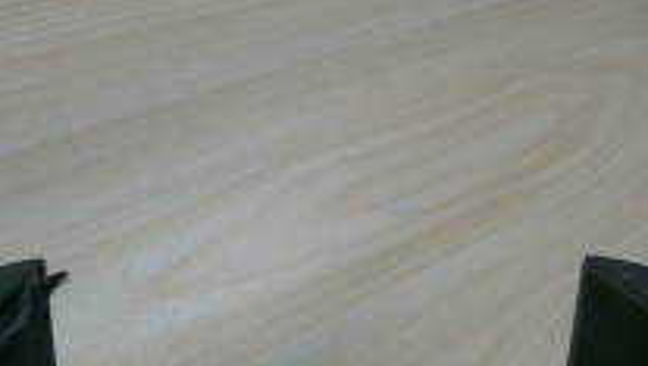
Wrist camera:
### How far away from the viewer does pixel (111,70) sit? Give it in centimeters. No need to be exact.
Roughly 17 cm.

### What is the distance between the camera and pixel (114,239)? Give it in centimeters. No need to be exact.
The camera is 14 cm from pixel (114,239).

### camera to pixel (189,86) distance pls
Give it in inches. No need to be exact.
7 in.

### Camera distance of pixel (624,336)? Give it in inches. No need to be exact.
Approximately 3 in.

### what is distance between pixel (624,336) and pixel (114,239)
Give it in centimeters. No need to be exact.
Somewhere around 10 cm.

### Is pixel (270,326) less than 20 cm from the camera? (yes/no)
Yes

